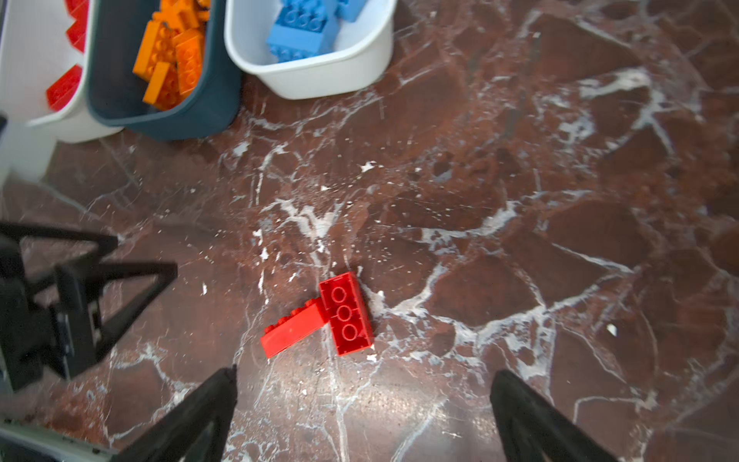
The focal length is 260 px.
(1) Laying a cloth over one half of the frame, left or right, which half leaves the orange brick @ (x=163, y=92) uncovered?
Solution: right
(2) If a waterline drawn on the image rose steadily from its bottom edge, which of the orange brick @ (x=163, y=92) or the red lego @ (x=345, y=307) would it reach first?
Solution: the red lego
(3) Does a band rising from the image's bottom edge touch the red lego @ (x=345, y=307) before it touches the orange brick @ (x=163, y=92)?
Solution: yes
(4) If the column index for the red lego @ (x=345, y=307) were accidentally copied from the orange brick @ (x=163, y=92), would it be too large or too small, with columns numbered left to right?
Solution: too small
